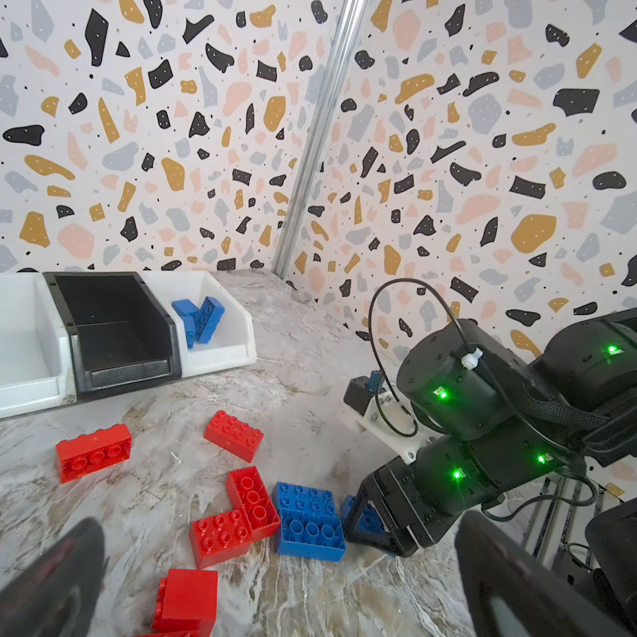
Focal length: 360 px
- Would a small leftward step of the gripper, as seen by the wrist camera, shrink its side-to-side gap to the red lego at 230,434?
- Yes.
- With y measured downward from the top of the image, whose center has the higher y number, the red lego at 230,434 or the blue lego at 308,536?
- The blue lego.
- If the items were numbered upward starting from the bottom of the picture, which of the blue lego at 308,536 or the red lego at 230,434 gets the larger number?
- The red lego.
